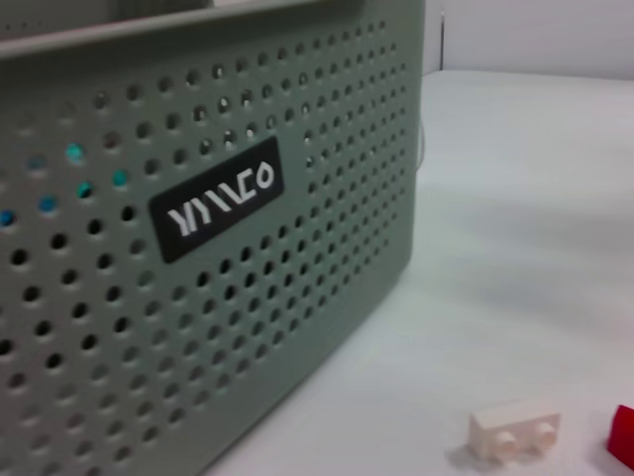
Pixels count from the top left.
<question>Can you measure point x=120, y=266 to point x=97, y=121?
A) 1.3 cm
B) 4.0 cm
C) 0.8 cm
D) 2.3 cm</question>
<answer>B</answer>
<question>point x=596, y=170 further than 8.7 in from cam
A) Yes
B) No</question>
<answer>A</answer>
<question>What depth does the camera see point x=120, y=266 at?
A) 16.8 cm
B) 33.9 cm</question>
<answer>A</answer>
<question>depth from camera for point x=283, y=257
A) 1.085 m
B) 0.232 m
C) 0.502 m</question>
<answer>B</answer>
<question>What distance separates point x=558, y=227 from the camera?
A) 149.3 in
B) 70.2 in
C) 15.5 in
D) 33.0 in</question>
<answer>C</answer>
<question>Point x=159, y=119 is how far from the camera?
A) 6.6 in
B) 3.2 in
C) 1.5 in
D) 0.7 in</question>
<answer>A</answer>
